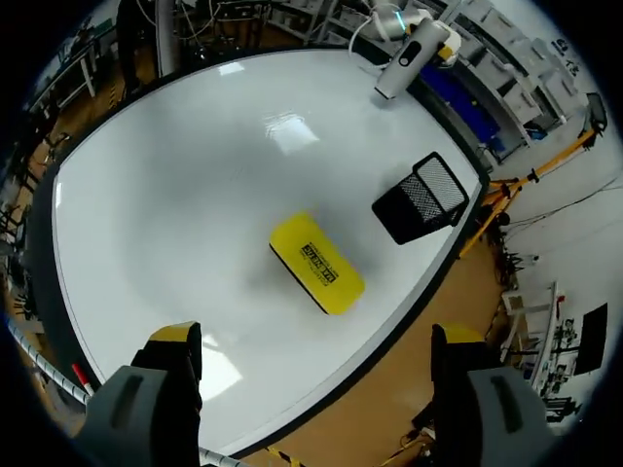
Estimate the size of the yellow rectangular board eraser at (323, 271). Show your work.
Physical size ≈ 11.1 cm
Endpoints: (282, 223), (351, 305)
Size in the image = √((351 − 282)² + (305 − 223)²) = 107 px
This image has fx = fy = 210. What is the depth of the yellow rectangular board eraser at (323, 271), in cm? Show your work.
Distance = focal length × physical size ÷ size in the image = 210 × 11.1 ÷ 107 = 21.8 cm
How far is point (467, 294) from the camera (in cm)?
132.3
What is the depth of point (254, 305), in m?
0.201
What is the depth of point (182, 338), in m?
0.067
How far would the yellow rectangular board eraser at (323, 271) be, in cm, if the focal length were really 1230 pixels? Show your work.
Distance = focal length × physical size ÷ size in the image = 1230 × 11.1 ÷ 107 = 127.6 cm
